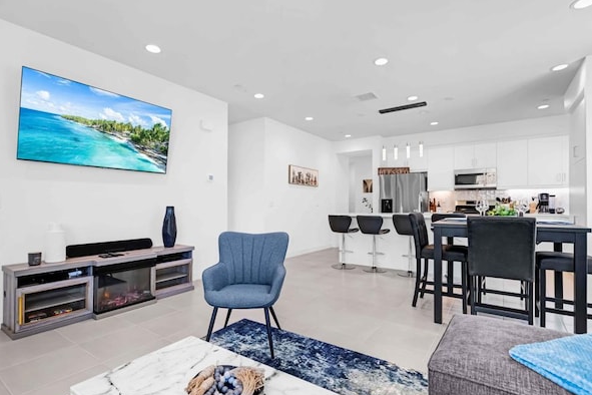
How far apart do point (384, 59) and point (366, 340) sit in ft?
9.85

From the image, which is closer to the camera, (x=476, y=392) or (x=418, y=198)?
(x=476, y=392)

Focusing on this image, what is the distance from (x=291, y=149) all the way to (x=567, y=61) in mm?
4457

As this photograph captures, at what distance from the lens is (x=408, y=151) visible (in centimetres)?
478

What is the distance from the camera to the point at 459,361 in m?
1.17

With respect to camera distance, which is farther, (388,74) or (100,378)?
(388,74)

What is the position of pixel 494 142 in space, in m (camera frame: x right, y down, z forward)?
(4.04, -1.11, 6.13)

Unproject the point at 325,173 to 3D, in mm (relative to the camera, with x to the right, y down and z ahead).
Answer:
(745, -600, 7669)

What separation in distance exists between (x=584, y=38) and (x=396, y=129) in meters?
3.72

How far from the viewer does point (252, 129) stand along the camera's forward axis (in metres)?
6.01

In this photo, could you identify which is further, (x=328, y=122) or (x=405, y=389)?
(x=328, y=122)

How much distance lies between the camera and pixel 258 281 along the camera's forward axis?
267 cm

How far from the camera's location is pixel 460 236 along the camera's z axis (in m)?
2.96

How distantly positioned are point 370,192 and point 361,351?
7.06 metres

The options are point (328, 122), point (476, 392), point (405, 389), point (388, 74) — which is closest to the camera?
point (476, 392)

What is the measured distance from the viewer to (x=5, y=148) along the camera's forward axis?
9.07 feet

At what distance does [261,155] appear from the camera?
5837 millimetres

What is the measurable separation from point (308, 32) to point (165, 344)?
3.07 metres

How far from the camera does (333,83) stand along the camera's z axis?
4209mm

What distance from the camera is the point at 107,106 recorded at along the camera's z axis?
3.34 meters

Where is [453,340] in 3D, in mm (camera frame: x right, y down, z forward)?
(718, 652, 1358)

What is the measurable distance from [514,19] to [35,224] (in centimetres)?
491

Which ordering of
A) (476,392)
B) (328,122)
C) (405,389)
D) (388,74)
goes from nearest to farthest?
(476,392) → (405,389) → (388,74) → (328,122)
